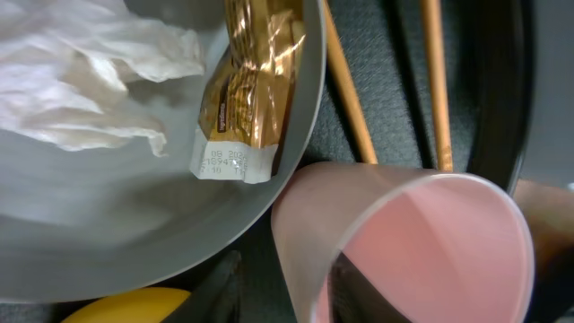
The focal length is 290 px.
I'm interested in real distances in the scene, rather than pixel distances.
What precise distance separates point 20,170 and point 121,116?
5.5 cm

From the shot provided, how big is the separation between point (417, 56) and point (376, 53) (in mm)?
28

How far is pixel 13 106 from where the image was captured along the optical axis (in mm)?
89

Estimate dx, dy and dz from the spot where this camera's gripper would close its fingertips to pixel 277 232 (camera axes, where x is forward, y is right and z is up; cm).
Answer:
(4.6, -0.4, -0.1)

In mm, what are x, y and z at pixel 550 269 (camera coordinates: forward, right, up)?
(276, 251, -103)

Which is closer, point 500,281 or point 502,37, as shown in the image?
point 500,281

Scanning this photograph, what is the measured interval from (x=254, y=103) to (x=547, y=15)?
6.52 inches

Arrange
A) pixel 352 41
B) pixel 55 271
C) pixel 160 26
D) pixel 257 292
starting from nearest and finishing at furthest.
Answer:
pixel 160 26 → pixel 55 271 → pixel 352 41 → pixel 257 292

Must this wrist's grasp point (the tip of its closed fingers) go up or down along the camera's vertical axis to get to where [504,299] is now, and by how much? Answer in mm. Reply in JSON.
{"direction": "down", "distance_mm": 19}

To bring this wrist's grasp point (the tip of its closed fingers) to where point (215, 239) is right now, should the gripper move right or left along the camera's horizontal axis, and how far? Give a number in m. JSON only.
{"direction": "left", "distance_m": 0.033}

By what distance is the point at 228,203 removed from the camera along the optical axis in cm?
14.2

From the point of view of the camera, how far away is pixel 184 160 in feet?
0.457

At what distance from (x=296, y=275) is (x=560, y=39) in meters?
0.184

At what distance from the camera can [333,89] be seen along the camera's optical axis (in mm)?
156

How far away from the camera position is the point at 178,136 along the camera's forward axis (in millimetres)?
136

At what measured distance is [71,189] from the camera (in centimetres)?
12.8

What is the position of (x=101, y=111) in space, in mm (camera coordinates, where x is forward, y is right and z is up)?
(101, -65, 18)

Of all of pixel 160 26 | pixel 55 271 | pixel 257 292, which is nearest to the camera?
pixel 160 26

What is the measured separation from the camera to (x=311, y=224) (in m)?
0.100

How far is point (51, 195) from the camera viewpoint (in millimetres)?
126

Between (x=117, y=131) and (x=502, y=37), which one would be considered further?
(x=502, y=37)

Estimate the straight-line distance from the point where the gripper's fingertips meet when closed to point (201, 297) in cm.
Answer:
3.6

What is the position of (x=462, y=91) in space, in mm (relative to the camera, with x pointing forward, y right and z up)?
(183, 111, 45)

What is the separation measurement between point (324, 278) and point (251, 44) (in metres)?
0.078

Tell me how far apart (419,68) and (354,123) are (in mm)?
52

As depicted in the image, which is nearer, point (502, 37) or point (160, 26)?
point (160, 26)

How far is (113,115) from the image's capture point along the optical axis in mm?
105
